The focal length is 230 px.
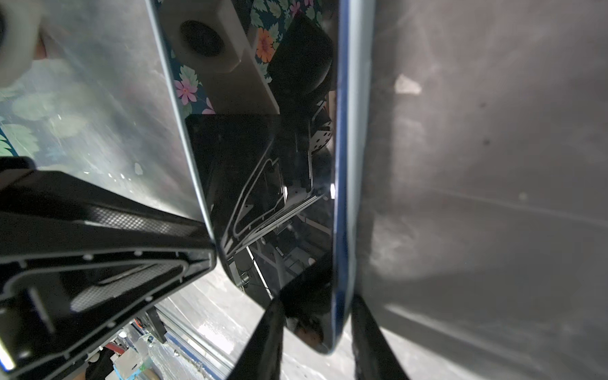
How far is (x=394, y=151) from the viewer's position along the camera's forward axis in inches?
2.32

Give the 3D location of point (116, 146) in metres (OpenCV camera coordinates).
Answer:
(-0.132, -0.029, 0.166)

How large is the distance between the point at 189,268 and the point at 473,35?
142 millimetres

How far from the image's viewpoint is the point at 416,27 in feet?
0.148

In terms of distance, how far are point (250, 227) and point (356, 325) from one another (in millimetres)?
54

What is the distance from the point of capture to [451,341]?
0.076 meters

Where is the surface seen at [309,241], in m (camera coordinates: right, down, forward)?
(0.002, 0.017, 0.085)

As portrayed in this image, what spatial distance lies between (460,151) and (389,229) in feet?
0.097

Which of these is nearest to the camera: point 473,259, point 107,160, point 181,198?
point 473,259

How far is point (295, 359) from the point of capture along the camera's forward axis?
0.153m

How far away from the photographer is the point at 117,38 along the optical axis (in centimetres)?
10.7

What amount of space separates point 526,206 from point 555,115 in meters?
0.019

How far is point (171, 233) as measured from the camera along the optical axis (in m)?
0.121

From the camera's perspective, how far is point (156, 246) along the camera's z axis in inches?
4.26

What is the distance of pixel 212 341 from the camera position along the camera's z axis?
0.818ft

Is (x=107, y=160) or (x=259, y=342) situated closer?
(x=259, y=342)

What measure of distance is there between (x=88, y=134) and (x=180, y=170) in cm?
12.2

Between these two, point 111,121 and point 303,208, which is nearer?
point 303,208

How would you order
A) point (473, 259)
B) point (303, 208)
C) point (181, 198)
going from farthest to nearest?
point (181, 198) > point (303, 208) > point (473, 259)

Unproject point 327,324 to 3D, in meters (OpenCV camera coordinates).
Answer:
(0.009, 0.046, 0.086)

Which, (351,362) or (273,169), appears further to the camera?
(351,362)

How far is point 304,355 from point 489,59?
0.527 ft

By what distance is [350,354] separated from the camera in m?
0.115
